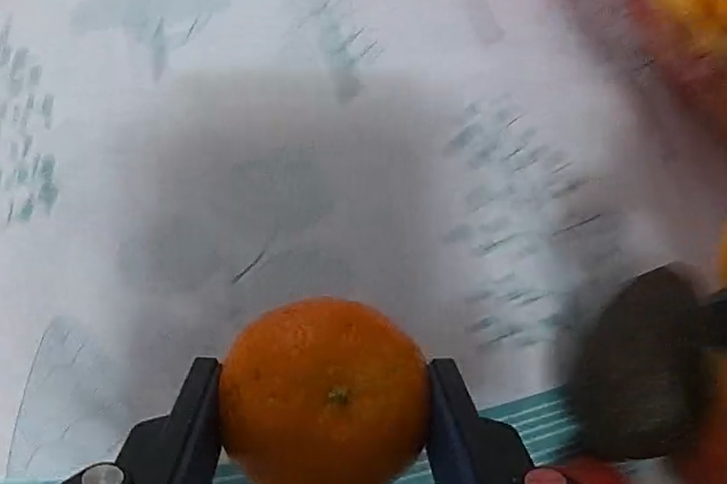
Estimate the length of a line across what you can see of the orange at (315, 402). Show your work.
Real size ~ 4.0 cm
Edge pixels: (219, 402), (429, 402)
Apparent size = 429 - 219 = 210 px
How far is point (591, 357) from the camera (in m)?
0.16
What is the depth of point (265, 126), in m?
0.22
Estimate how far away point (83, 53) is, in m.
0.22
